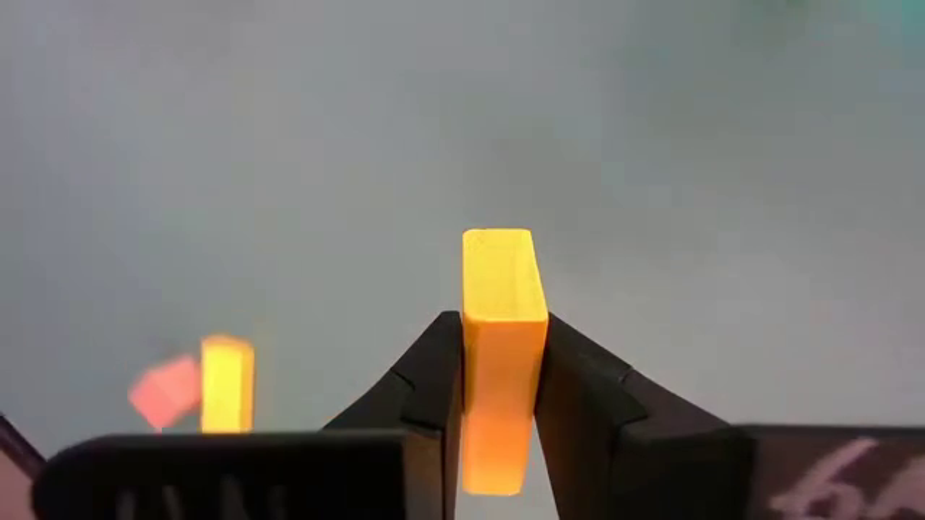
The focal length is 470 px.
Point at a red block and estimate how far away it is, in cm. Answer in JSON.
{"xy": [165, 395], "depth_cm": 29.5}
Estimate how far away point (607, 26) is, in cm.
21.2
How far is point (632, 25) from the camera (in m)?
0.21
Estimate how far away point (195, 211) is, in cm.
29.2
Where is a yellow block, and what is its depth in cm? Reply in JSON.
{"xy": [506, 315], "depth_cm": 8.3}
